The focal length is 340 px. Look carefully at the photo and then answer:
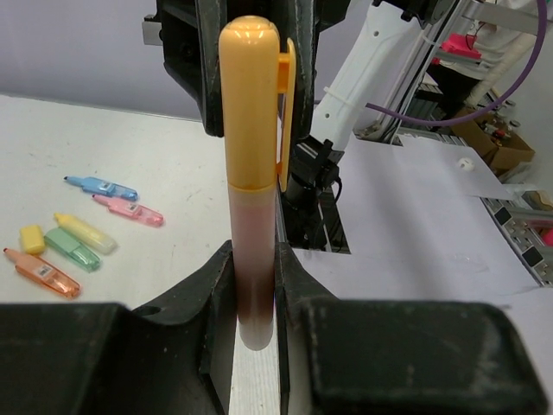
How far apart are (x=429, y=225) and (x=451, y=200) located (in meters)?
0.13

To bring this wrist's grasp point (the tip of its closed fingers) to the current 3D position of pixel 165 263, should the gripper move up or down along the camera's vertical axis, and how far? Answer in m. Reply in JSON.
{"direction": "down", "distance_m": 0.057}

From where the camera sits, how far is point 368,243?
1.976ft

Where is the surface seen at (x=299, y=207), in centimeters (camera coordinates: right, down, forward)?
(5.0, -0.5, 58.7)

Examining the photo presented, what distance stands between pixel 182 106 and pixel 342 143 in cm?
42.5

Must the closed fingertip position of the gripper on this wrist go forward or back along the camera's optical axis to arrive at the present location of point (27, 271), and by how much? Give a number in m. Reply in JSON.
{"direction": "forward", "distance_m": 0.263}

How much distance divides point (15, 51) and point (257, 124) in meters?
0.79

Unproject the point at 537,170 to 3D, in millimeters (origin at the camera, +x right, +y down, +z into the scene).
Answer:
(1745, -260, 2192)

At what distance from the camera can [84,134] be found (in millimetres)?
625

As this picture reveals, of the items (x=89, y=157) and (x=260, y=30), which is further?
(x=89, y=157)

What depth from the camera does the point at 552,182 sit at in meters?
2.10

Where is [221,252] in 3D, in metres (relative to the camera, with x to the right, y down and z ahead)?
(-0.018, 0.015, 0.126)

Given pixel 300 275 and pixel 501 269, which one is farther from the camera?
pixel 501 269

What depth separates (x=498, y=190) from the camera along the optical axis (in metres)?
0.82

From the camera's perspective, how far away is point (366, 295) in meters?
0.52

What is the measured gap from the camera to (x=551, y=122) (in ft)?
6.97

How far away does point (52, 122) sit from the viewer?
0.63 metres

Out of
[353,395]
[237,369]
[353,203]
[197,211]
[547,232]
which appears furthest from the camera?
[547,232]

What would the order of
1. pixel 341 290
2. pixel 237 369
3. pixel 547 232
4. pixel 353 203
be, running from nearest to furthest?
1. pixel 237 369
2. pixel 341 290
3. pixel 353 203
4. pixel 547 232

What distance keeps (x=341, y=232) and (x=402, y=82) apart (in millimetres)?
383

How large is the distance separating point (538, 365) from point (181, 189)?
620 millimetres

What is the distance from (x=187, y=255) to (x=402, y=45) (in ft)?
1.34

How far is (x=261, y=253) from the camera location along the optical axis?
113mm

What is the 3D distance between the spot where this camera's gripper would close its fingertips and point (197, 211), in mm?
424

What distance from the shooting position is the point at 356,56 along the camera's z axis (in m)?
0.45

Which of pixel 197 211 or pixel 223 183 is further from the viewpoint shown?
pixel 223 183

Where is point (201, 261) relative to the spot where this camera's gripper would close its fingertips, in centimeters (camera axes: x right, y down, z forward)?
(-9.4, 5.7, 34.4)
